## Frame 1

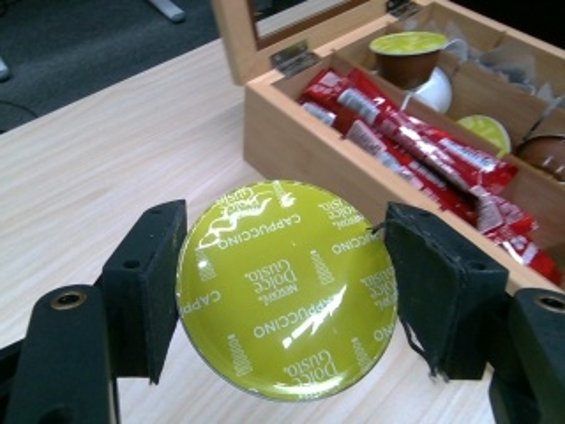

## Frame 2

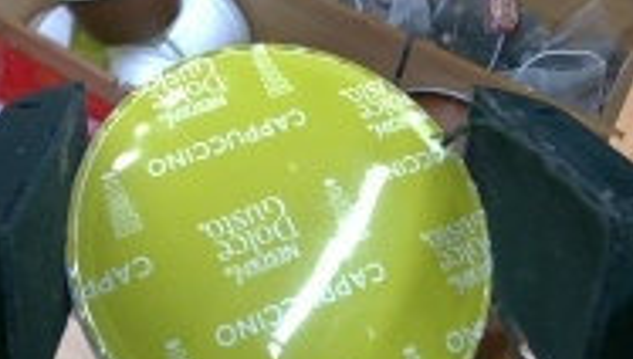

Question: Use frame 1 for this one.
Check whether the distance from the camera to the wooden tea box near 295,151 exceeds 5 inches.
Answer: yep

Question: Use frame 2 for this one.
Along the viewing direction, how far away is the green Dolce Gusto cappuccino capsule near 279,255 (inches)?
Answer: 3.4 inches

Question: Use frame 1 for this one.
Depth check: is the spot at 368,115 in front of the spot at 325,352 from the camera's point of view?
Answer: nope

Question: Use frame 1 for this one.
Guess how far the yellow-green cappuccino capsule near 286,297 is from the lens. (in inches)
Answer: 3.3 inches

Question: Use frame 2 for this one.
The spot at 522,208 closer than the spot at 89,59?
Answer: yep

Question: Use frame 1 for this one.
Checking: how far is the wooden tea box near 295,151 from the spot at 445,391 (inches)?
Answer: 6.7 inches

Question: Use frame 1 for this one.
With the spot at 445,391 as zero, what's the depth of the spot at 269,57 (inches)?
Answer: 1.8 inches

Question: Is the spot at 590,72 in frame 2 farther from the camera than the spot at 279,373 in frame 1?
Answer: yep

